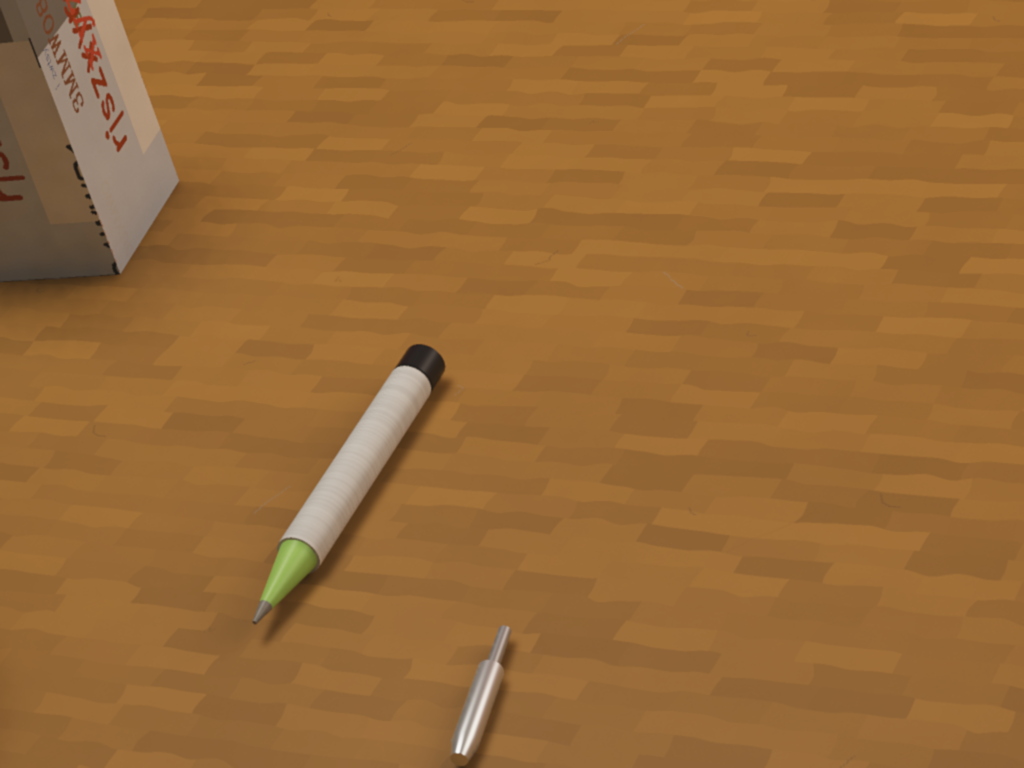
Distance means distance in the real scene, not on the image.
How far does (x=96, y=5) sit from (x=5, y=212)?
0.273 ft

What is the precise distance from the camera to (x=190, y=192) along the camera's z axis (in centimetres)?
118.4

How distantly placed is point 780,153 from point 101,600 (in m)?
0.296

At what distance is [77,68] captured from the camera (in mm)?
1120

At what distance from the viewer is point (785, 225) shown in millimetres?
1058

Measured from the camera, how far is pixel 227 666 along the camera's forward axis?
0.934m

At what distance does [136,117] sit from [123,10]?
18.3 cm

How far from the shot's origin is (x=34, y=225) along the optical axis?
1.141 m

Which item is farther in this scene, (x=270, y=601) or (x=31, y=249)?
(x=31, y=249)

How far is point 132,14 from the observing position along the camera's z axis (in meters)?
1.327

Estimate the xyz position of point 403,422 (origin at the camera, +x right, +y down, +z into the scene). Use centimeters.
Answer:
(-3.5, 1.2, 100.3)

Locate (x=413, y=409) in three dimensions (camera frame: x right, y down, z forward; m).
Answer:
(-0.032, 0.008, 1.009)

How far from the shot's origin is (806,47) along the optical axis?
1.156 meters

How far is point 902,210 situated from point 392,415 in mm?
190

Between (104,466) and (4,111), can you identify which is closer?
(104,466)

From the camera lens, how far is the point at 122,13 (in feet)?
4.364

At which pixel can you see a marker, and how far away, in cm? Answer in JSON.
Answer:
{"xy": [352, 473], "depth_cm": 97.8}

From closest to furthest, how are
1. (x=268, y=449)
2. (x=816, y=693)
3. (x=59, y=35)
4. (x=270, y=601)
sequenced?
1. (x=816, y=693)
2. (x=270, y=601)
3. (x=268, y=449)
4. (x=59, y=35)
